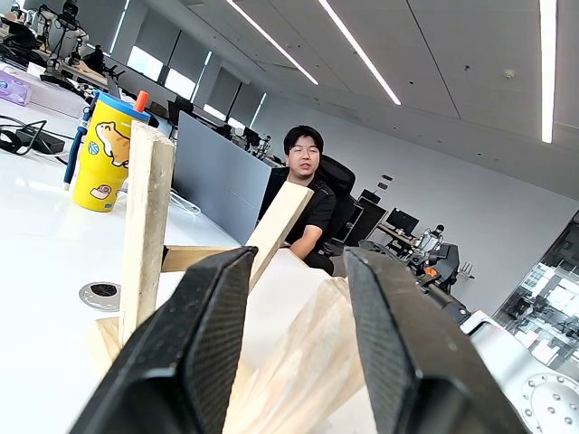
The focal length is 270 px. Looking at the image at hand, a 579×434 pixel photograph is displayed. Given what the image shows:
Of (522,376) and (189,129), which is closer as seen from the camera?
(522,376)

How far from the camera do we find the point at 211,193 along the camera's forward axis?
0.746 m

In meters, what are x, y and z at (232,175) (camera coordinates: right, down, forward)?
(-0.154, -0.150, 0.677)

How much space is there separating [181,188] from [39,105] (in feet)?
2.087

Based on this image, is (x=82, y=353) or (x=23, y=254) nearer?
(x=82, y=353)

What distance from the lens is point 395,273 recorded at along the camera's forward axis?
72 millimetres

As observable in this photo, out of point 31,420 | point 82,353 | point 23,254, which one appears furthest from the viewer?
point 23,254

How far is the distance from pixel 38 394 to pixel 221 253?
257 mm

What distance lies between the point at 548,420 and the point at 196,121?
31.22 inches

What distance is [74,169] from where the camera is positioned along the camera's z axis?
1.836 ft

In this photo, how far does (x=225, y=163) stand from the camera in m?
0.680

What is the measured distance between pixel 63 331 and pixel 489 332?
421mm

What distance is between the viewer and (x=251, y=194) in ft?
2.155

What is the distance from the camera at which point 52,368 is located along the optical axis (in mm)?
242

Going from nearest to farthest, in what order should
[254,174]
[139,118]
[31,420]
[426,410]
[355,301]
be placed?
[426,410] → [355,301] → [31,420] → [139,118] → [254,174]

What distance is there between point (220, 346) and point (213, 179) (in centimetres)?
71.1

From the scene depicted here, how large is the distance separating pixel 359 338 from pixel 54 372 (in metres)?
0.294

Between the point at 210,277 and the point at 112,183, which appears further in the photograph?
the point at 112,183

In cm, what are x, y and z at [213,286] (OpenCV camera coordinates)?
(-2.0, 1.2, 6.7)

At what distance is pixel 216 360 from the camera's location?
0.065 metres

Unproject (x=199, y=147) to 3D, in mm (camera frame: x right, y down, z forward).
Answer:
(-252, -234, 721)

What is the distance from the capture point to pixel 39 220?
1.367 ft

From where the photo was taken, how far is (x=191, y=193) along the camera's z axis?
79.6 centimetres
